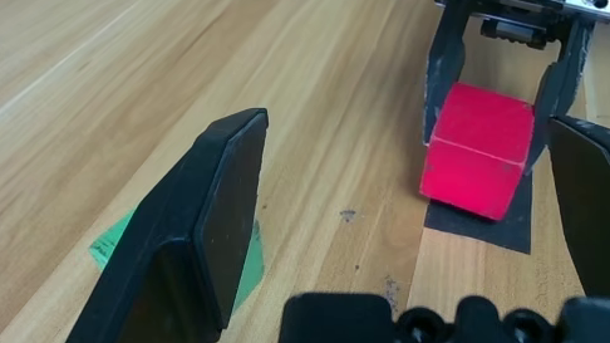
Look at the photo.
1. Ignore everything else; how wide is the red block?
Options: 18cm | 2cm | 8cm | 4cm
4cm
